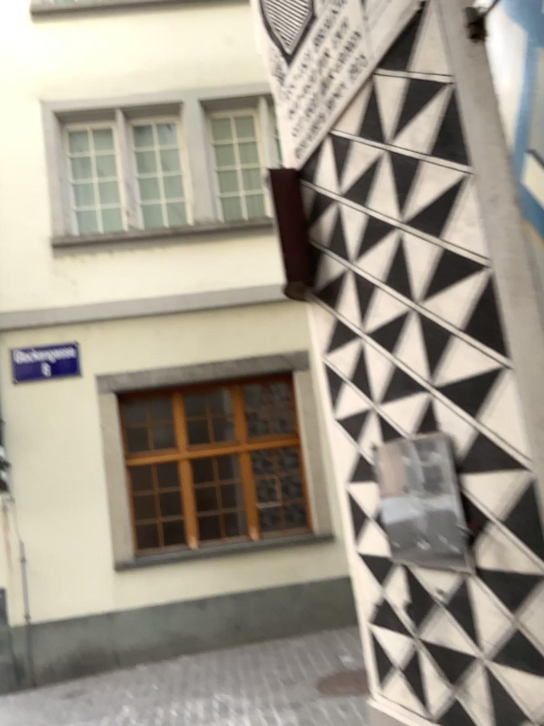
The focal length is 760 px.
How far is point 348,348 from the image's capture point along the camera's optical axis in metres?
2.89

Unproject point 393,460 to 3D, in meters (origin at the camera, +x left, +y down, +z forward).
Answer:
(-0.42, 0.33, 2.59)

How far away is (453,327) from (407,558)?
85 cm

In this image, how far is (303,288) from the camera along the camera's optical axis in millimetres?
3124

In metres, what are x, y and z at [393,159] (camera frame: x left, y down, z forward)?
(-0.39, -0.65, 2.43)

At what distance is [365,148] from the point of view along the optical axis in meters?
2.61

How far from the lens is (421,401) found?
239 cm

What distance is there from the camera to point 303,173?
123 inches

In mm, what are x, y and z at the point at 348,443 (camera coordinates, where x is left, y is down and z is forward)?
(-303, 316, 2991)

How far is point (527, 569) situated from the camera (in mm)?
1940

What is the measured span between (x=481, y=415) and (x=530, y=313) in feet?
1.16

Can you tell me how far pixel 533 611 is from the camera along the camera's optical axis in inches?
75.9

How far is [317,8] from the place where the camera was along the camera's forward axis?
2878mm

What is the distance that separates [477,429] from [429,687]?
963 mm

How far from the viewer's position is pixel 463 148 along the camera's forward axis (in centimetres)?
206

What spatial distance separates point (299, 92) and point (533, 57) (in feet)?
4.86
